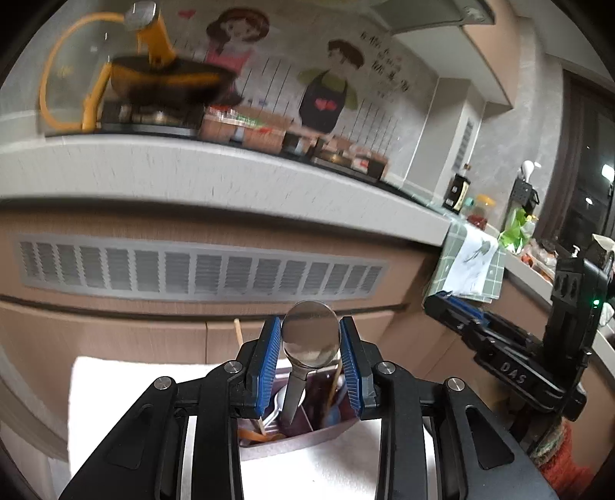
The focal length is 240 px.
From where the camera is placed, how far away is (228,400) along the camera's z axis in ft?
0.21

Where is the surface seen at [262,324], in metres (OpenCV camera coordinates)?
(-0.070, 0.098, 0.350)

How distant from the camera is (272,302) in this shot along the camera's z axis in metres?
0.33

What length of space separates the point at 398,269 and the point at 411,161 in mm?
841

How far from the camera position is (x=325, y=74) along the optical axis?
64.8 cm

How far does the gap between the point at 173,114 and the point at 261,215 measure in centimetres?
32.2

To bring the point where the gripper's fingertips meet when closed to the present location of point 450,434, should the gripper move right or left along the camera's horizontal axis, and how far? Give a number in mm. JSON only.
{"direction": "right", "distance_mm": 44}

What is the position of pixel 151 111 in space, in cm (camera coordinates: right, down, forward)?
(-29.7, -28.3, 30.8)

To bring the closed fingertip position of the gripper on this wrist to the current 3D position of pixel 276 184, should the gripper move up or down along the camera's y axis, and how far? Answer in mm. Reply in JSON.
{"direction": "up", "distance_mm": 107}

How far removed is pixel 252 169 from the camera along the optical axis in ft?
0.66

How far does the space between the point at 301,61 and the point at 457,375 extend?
1.29m

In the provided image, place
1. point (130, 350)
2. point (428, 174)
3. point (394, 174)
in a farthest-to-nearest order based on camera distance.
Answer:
1. point (394, 174)
2. point (428, 174)
3. point (130, 350)

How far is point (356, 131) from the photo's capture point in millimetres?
824

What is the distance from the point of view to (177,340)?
0.968 feet

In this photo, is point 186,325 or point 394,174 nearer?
point 186,325

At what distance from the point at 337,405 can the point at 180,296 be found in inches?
10.10

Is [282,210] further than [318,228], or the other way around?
[318,228]

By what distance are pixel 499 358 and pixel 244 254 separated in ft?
0.87

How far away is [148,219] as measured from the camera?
20.0 cm

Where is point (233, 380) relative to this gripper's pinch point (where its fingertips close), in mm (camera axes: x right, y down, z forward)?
(-26, 8, -57)

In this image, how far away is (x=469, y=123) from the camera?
2.536 feet

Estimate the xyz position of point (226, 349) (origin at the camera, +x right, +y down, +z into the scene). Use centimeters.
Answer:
(-13.1, 14.3, 34.6)

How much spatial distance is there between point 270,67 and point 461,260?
794 mm

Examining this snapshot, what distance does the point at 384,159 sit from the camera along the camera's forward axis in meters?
0.95

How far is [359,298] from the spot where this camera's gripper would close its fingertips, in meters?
0.30

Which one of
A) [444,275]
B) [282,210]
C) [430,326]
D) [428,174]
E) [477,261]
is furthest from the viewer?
[428,174]
